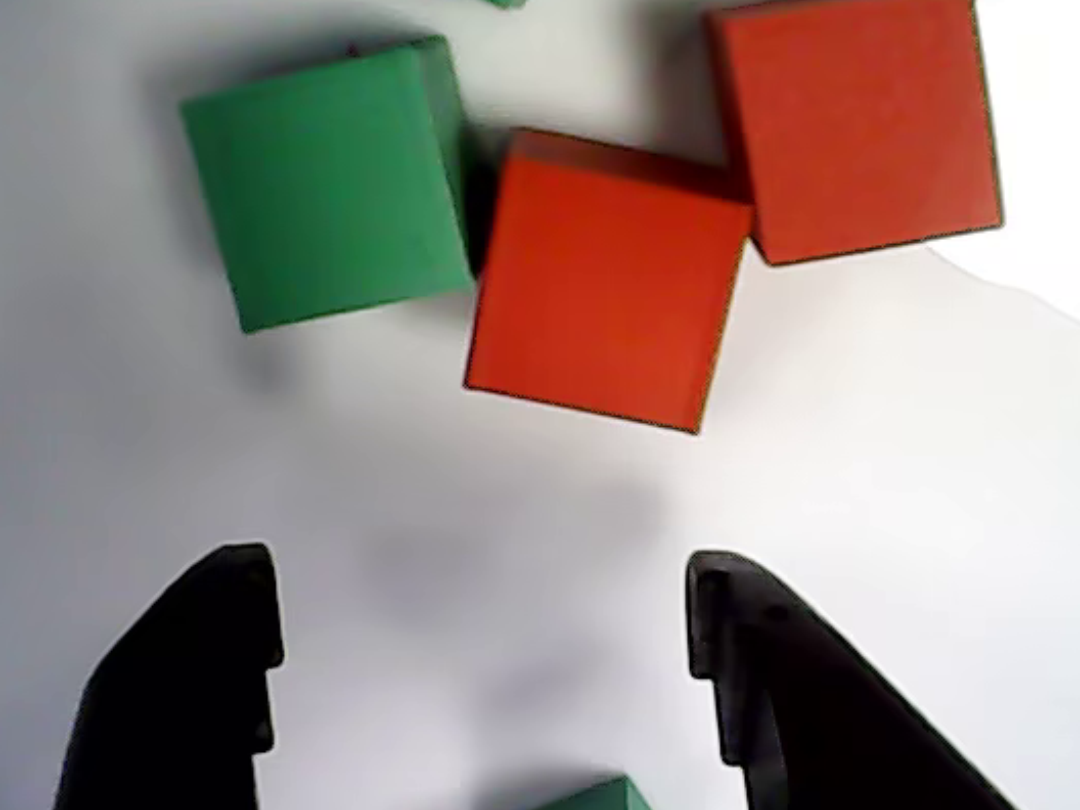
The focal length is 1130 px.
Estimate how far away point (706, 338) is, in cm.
9.3
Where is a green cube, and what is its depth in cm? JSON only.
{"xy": [330, 166], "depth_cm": 9.1}
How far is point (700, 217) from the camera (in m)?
0.090
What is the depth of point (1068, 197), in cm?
10.4
